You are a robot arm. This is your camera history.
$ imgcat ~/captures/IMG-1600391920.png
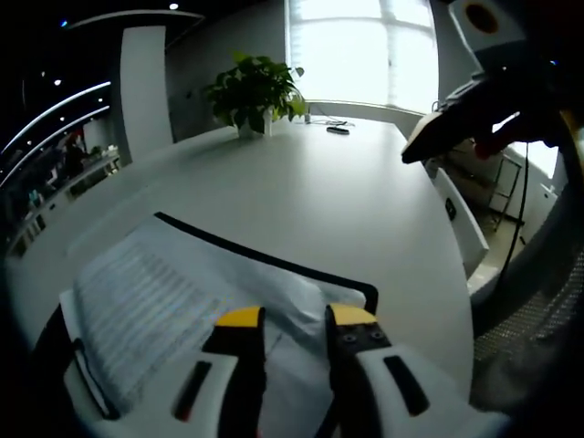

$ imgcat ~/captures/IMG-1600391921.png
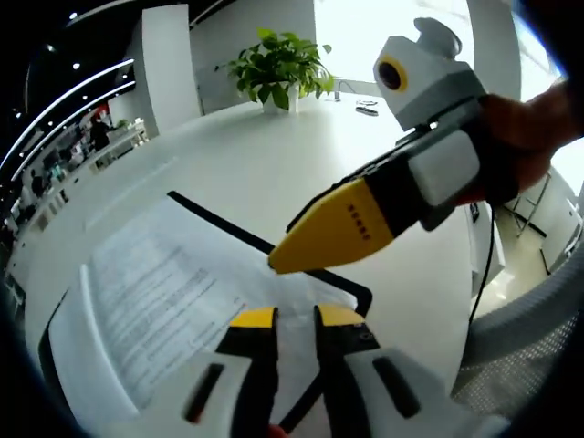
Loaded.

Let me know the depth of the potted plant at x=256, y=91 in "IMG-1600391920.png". 0.512 meters
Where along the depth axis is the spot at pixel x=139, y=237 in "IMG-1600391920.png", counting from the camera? 0.191 meters
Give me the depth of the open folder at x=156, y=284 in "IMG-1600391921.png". 0.134 meters
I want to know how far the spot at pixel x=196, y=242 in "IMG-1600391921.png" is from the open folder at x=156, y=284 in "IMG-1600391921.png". 0.061 meters
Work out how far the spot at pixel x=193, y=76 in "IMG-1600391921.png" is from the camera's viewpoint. 1.888 meters
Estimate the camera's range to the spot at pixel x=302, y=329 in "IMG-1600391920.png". 0.105 meters
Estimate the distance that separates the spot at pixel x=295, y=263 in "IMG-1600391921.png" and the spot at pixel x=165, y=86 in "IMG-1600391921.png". 2.898 meters
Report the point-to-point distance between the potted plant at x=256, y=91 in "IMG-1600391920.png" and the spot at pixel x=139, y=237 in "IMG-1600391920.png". 0.546 meters
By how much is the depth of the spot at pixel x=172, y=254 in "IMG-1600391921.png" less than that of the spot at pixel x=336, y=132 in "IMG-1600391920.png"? 0.560 meters
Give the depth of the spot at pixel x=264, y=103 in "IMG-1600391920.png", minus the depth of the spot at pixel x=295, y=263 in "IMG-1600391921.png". 0.491 meters
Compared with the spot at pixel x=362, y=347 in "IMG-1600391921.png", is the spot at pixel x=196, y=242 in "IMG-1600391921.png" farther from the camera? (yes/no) yes
